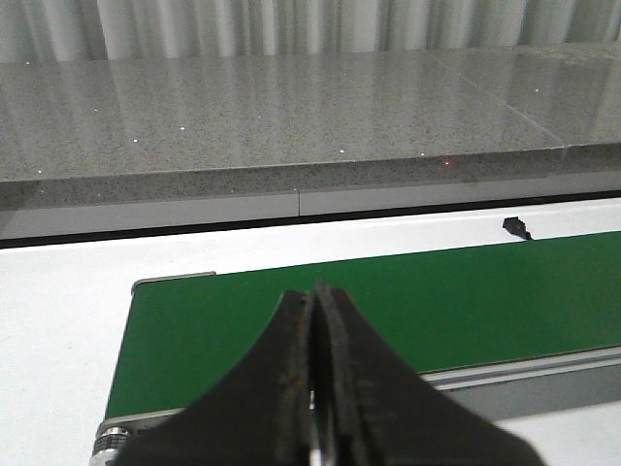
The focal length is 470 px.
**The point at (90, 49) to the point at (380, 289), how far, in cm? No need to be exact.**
about 100 cm

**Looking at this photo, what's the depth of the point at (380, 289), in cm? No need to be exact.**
about 45 cm

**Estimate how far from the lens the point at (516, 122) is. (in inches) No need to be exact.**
about 29 in

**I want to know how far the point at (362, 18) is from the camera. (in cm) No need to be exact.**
about 113 cm

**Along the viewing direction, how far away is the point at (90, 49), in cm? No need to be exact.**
about 113 cm

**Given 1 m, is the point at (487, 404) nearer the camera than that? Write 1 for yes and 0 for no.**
1

